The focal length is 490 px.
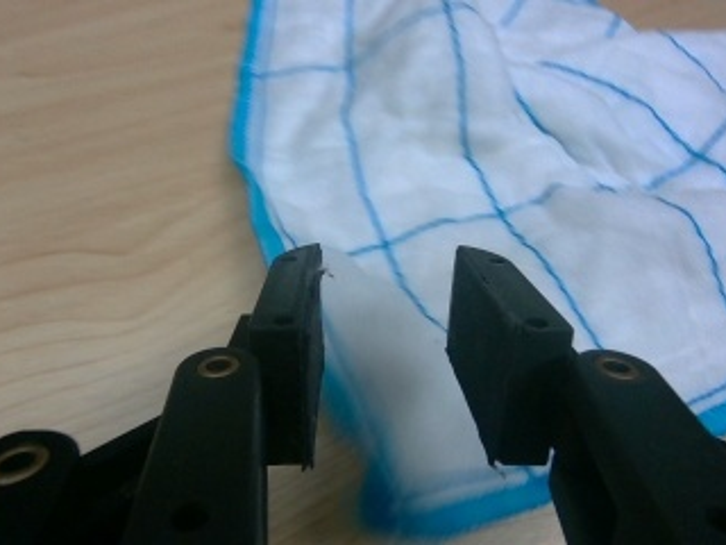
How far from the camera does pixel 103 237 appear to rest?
6.56 inches

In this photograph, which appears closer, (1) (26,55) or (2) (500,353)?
(2) (500,353)

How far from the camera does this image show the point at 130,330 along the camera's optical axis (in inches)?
5.90

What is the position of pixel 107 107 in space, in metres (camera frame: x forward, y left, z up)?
(0.199, 0.106, 0.068)

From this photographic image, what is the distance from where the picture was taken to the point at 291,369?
0.08 metres

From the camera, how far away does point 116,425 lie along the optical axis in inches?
5.32

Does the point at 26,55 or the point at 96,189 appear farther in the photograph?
the point at 26,55

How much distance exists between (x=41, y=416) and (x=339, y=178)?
12.3cm

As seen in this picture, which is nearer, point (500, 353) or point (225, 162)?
point (500, 353)

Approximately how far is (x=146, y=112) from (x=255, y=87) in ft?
0.15

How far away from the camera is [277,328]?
7.5 centimetres

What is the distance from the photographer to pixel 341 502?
12.9cm

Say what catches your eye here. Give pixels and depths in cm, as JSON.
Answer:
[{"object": "cloth", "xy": [543, 146], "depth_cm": 20.2}]

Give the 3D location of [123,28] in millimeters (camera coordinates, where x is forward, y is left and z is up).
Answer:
(226, 113, 115)

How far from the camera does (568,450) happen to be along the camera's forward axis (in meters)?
0.07

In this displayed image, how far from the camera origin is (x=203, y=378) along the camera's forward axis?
68mm

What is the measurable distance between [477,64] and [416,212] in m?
0.09

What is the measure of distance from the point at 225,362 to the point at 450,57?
0.20 m
